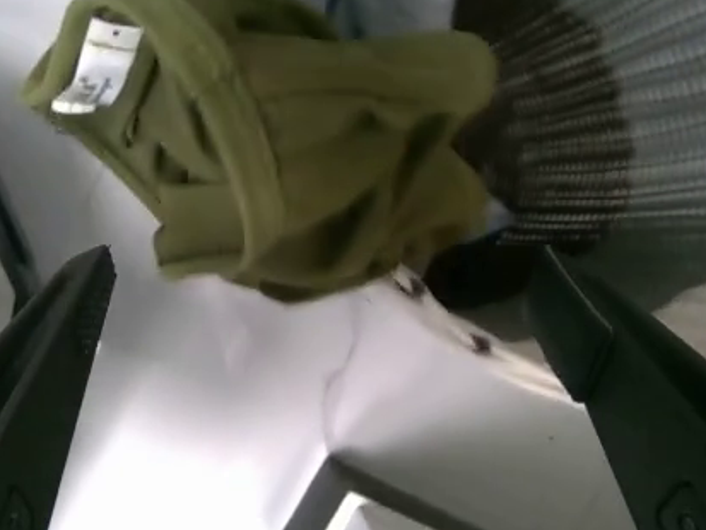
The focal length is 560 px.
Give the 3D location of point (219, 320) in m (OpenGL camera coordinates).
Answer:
(-0.165, -0.068, -0.665)

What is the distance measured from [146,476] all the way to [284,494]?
0.18 m

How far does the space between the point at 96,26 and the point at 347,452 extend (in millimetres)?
667

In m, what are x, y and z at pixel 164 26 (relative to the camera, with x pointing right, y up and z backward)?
(-0.050, 0.063, -0.142)

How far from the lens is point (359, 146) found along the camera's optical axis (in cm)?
16.8

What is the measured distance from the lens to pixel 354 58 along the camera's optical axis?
0.16 m

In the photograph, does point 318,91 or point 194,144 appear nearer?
point 318,91

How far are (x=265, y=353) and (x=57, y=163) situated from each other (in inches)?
13.08

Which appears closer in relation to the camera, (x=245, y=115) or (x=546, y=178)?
(x=245, y=115)

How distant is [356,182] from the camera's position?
0.17 metres

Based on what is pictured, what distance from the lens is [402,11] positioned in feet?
0.92

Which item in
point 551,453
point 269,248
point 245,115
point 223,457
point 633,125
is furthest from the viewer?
point 551,453

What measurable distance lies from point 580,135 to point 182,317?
49.7 cm

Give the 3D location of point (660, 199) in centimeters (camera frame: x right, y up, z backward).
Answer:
(29.7, 6.4, -58.5)

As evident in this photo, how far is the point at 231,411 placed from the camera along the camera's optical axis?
0.68m

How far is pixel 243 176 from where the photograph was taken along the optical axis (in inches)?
6.05

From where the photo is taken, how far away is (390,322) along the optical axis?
0.73 m

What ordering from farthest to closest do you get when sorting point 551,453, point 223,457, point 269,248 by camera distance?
point 551,453 → point 223,457 → point 269,248

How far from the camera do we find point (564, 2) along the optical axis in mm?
553

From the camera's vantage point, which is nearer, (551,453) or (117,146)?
(117,146)

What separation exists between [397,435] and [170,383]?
312 mm

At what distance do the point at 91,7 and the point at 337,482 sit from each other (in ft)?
2.05

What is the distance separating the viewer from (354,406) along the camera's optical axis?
732mm
